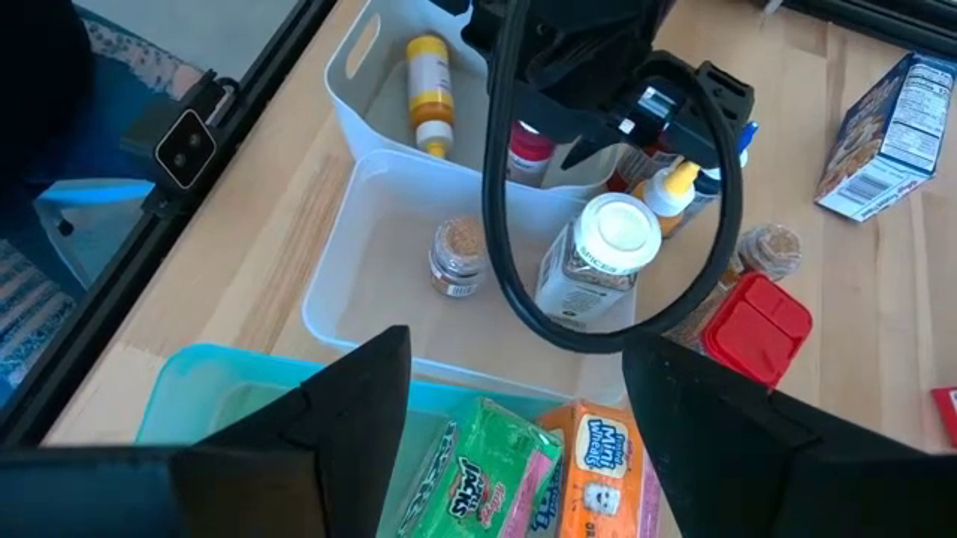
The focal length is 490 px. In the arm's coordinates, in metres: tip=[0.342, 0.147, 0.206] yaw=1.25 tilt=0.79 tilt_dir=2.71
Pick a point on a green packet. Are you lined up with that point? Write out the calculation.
Green packet: pixel (479, 464)
Going straight down, the gripper lands at: (474, 409)
Error right in the picture ≈ 0.002 m
Error up in the picture ≈ -0.021 m
Picture right, in the arm's axes = (cos(yaw), sin(yaw)) = (cos(1.25), sin(1.25)) = (0.315, 0.949)
Picture up, in the arm's axes = (-sin(yaw), cos(yaw)) = (-0.949, 0.315)
Move = error right × picture right + error up × picture up = 0.002 × (0.315, 0.949) + (-0.021) × (-0.949, 0.315) = (0.021, -0.005) m
Target = tip + move = (0.342, 0.147) + (0.021, -0.005) = (0.363, 0.142) m
Distance to move = √(0.021² + (-0.005)²) = 0.022 m
Lined up (within 0.02 m)? 0.022 ≥ 0.02, so no
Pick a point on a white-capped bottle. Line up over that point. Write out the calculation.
White-capped bottle: pixel (598, 260)
Going straight down, the gripper lands at: (474, 409)
Error right in the picture ≈ 0.066 m
Error up in the picture ≈ 0.079 m
Picture right, in the arm's axes = (cos(yaw), sin(yaw)) = (cos(1.25), sin(1.25)) = (0.315, 0.949)
Picture up, in the arm's axes = (-sin(yaw), cos(yaw)) = (-0.949, 0.315)
Move = error right × picture right + error up × picture up = 0.066 × (0.315, 0.949) + 0.079 × (-0.949, 0.315) = (-0.054, 0.088) m
Target = tip + move = (0.342, 0.147) + (-0.054, 0.088) = (0.288, 0.235) m
Distance to move = √((-0.054)² + 0.088²) = 0.103 m
Already lined up (within 0.02 m)? 0.103 ≥ 0.02, so no
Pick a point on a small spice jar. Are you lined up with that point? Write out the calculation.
Small spice jar: pixel (456, 254)
Going straight down, the gripper lands at: (474, 409)
Error right in the picture ≈ -0.005 m
Error up in the picture ≈ 0.100 m
Picture right, in the arm's axes = (cos(yaw), sin(yaw)) = (cos(1.25), sin(1.25)) = (0.315, 0.949)
Picture up, in the arm's axes = (-sin(yaw), cos(yaw)) = (-0.949, 0.315)
Move = error right × picture right + error up × picture up = -0.005 × (0.315, 0.949) + 0.100 × (-0.949, 0.315) = (-0.096, 0.027) m
Target = tip + move = (0.342, 0.147) + (-0.096, 0.027) = (0.246, 0.174) m
Distance to move = √((-0.096)² + 0.027²) = 0.100 m
Lined up (within 0.02 m)? 0.100 ≥ 0.02, so no
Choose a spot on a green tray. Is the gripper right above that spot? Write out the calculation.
Green tray: pixel (211, 404)
Going straight down, the gripper lands at: (474, 409)
Error right in the picture ≈ -0.146 m
Error up in the picture ≈ 0.016 m
Picture right, in the arm's axes = (cos(yaw), sin(yaw)) = (cos(1.25), sin(1.25)) = (0.315, 0.949)
Picture up, in the arm's axes = (-sin(yaw), cos(yaw)) = (-0.949, 0.315)
Move = error right × picture right + error up × picture up = -0.146 × (0.315, 0.949) + 0.016 × (-0.949, 0.315) = (-0.061, -0.134) m
Target = tip + move = (0.342, 0.147) + (-0.061, -0.134) = (0.281, 0.013) m
Distance to move = √((-0.061)² + (-0.134)²) = 0.147 m
Lined up (within 0.02 m)? 0.147 ≥ 0.02, so no
